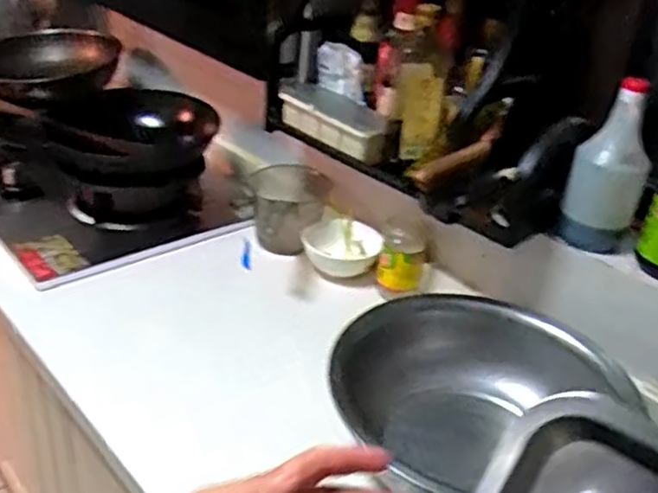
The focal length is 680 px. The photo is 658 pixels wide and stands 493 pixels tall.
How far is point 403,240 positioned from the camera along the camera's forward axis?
100.3 centimetres

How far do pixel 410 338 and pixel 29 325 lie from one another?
0.728m

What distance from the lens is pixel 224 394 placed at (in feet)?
4.222

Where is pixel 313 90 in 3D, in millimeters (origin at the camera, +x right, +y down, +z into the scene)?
(-25, -261, 1143)

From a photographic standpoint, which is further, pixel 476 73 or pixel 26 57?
pixel 26 57

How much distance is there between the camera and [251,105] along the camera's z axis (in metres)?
1.511

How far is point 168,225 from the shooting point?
115.7cm

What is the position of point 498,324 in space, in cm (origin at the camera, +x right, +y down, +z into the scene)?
(21.3, 9.8, 85.6)

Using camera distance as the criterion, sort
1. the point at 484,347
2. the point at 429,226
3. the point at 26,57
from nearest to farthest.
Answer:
1. the point at 484,347
2. the point at 429,226
3. the point at 26,57

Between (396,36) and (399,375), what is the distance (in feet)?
1.761

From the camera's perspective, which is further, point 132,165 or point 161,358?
point 161,358

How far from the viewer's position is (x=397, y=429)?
831 millimetres

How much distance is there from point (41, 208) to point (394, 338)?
0.664m

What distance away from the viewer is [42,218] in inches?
45.54

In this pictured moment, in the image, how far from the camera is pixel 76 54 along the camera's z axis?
4.708 ft

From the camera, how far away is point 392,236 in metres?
0.998

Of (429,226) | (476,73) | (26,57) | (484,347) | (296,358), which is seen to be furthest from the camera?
(26,57)

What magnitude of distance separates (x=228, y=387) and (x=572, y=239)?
2.285 ft

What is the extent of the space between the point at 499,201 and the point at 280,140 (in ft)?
2.135

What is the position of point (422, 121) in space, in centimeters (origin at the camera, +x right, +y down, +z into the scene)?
(12.7, -17.1, 93.4)

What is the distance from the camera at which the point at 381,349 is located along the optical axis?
0.839 m

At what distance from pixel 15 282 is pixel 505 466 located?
3.382ft

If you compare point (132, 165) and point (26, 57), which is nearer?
point (132, 165)
